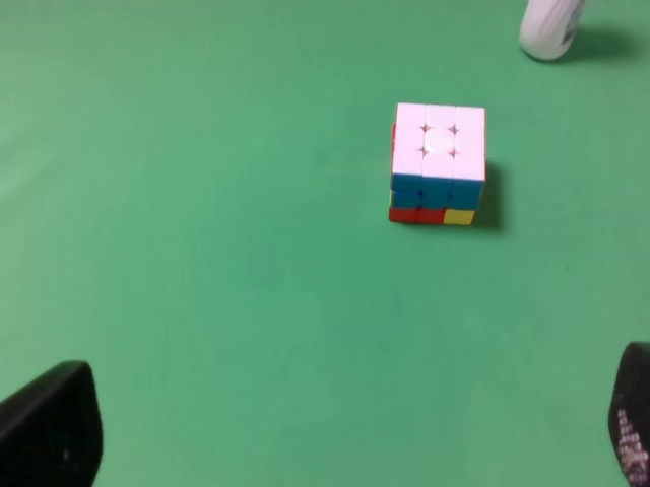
Input: Does the cube seen at (x=439, y=139) have a width larger than 41 millimeters? Return JSON.
Output: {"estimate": true}
